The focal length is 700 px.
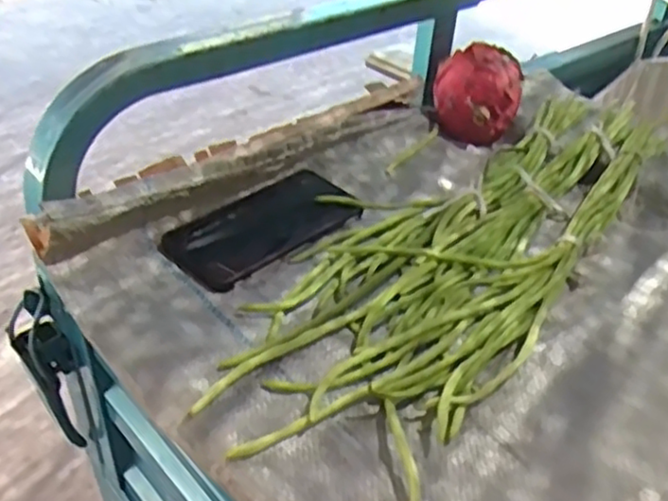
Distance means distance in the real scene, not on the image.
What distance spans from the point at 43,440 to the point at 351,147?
3.364 ft

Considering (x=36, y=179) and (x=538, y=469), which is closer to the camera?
(x=538, y=469)

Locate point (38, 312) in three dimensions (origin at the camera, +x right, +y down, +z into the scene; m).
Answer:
(-0.257, 0.054, 0.606)

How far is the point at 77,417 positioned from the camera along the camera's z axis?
2.261 ft

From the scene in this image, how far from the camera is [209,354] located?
0.479 m

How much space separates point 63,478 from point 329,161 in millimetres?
989

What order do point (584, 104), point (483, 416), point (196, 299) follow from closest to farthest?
point (483, 416), point (196, 299), point (584, 104)

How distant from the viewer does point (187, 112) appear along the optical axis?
251.4cm

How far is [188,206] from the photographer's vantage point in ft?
1.956

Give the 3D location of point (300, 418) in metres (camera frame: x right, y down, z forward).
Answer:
(-0.021, 0.104, 0.433)

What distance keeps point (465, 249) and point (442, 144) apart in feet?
0.603

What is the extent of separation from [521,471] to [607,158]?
1.371 ft

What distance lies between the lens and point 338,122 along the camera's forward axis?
27.42 inches

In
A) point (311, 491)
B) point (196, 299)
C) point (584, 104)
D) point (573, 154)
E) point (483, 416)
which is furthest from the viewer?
point (584, 104)

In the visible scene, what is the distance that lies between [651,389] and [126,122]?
2156 mm

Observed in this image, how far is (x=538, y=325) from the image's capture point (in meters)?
0.513

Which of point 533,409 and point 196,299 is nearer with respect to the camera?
point 533,409

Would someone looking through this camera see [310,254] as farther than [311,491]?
Yes

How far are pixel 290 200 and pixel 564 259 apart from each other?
0.280 meters

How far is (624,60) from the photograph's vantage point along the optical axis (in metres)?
1.084

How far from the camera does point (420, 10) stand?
74.6cm

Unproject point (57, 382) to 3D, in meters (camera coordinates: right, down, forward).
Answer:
(-0.257, 0.123, 0.649)

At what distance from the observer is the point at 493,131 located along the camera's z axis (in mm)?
744
